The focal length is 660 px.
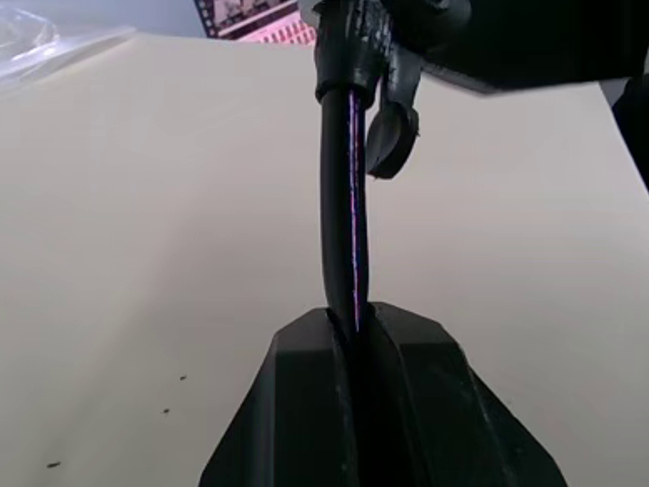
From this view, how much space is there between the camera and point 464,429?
2.55 inches

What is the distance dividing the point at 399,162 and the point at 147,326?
15.9cm

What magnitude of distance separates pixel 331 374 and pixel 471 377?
0.015 meters

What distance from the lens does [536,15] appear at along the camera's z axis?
162 millimetres

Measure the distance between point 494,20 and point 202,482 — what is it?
0.133 metres

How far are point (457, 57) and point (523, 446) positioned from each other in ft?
0.374

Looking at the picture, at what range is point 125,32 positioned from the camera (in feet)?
1.833

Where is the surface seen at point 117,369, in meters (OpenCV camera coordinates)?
(-0.072, 0.044, 0.224)

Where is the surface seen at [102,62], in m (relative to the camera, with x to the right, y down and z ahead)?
(-0.171, -0.139, 0.498)

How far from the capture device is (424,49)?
4.53 inches

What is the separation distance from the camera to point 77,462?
190 millimetres

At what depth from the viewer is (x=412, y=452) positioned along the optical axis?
0.063m

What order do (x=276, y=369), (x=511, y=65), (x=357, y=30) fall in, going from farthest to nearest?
(x=511, y=65), (x=357, y=30), (x=276, y=369)

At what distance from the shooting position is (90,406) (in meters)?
0.209

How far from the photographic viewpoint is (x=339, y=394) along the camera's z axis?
0.071 m

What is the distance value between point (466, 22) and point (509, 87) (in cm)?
5.4

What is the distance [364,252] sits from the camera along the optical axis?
9.5 centimetres

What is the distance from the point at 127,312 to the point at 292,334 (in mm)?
181

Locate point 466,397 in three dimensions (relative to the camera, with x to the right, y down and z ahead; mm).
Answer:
(15, 16, 68)

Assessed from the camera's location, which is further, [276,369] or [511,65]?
[511,65]

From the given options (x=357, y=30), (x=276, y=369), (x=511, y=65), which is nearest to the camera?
(x=276, y=369)
